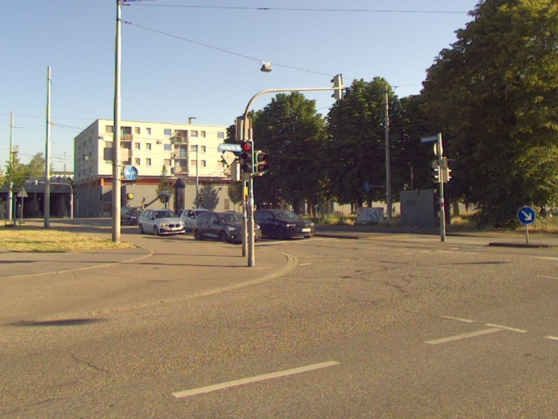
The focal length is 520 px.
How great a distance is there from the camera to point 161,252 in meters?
15.3

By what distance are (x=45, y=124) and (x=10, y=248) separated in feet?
61.6

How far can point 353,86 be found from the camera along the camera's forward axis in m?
52.6

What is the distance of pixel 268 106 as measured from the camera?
2231 inches

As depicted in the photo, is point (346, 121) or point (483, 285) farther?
point (346, 121)

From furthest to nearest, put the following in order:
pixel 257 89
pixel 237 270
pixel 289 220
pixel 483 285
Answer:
pixel 289 220 > pixel 257 89 > pixel 237 270 > pixel 483 285

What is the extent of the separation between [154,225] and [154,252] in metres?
15.7

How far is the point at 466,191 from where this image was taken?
120 ft

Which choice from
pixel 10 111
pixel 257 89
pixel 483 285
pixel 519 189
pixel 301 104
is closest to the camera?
pixel 483 285

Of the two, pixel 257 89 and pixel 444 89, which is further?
pixel 444 89

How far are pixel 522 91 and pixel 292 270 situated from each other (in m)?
25.4

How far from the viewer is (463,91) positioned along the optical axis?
32377 millimetres

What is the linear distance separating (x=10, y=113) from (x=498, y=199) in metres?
42.8

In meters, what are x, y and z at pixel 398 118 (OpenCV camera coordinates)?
(11.50, -8.53, 51.50)

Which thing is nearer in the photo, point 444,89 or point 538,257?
point 538,257

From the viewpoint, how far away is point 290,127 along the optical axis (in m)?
56.3

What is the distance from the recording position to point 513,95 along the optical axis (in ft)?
105

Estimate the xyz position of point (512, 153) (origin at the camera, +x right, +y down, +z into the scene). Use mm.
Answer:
(14326, -3371, 33556)

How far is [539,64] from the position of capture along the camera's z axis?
105ft

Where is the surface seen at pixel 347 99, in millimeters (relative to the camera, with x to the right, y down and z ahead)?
(6435, -10107, 50115)

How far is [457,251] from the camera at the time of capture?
15.5 meters

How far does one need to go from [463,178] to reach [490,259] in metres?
27.0

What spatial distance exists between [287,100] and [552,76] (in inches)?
1077
